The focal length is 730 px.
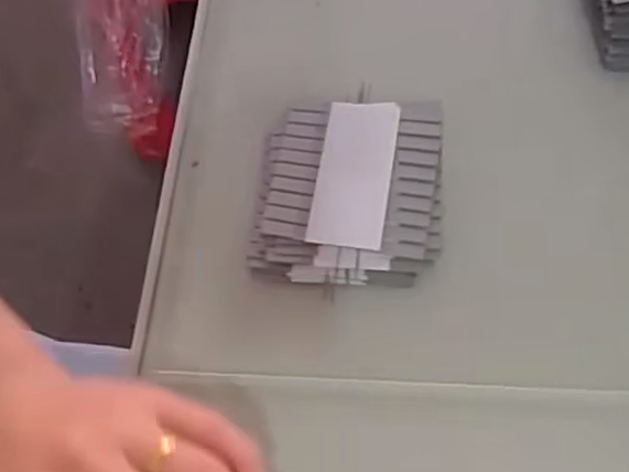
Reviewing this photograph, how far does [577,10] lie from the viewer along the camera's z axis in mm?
392

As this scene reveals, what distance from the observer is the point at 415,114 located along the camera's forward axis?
363 mm

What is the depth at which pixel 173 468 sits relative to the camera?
0.258 metres

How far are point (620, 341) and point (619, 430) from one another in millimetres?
39

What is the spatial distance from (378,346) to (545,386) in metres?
0.076

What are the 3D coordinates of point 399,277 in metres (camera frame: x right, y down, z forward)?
(0.040, 0.019, 0.342)

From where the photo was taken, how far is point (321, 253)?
1.129 feet

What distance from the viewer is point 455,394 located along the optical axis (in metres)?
0.329

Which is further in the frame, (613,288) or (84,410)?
(613,288)

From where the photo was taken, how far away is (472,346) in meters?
0.333

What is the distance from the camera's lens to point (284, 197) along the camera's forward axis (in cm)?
35.6

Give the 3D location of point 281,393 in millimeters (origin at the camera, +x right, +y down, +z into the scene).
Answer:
(-14, 70, 336)

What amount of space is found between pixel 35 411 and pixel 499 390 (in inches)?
7.52

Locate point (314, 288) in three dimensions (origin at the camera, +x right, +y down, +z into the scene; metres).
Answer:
(0.001, 0.024, 0.347)

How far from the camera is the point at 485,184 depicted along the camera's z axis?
0.348 m

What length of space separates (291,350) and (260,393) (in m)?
0.023

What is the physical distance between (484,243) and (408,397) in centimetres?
7.9

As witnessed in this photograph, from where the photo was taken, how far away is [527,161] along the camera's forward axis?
34.7 centimetres
